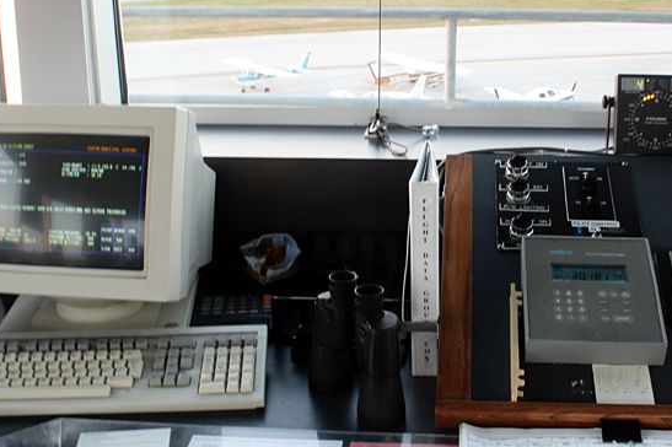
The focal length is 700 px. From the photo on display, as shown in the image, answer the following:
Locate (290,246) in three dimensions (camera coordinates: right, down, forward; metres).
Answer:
(-0.11, 0.06, 1.77)

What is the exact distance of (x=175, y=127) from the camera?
1386 millimetres

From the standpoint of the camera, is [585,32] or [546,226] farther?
[585,32]

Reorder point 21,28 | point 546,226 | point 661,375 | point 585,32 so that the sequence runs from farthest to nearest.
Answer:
point 585,32 → point 21,28 → point 546,226 → point 661,375

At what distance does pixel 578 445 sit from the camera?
3.80 ft

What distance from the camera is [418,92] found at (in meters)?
2.32

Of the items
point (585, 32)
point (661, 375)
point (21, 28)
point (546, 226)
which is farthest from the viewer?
point (585, 32)

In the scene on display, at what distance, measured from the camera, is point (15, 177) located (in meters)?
1.47

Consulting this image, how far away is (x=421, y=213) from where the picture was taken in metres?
1.26

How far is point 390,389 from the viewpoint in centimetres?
122

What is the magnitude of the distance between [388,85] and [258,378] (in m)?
1.16

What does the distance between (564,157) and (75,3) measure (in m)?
1.40

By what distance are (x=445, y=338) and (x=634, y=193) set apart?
0.57m

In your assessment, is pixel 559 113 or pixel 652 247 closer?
pixel 652 247

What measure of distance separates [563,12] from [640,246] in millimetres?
985

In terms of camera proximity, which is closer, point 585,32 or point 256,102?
point 256,102

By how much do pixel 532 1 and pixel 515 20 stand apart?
3.48 metres

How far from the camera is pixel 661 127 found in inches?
61.9

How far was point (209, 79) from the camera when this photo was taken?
2.39 metres

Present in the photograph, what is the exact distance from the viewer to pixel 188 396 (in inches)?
52.1

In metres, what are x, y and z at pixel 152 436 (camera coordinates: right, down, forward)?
(-0.32, 0.37, 1.25)

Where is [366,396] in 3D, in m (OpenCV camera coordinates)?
(0.06, 0.30, 1.23)

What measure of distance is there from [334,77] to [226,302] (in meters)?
1.59
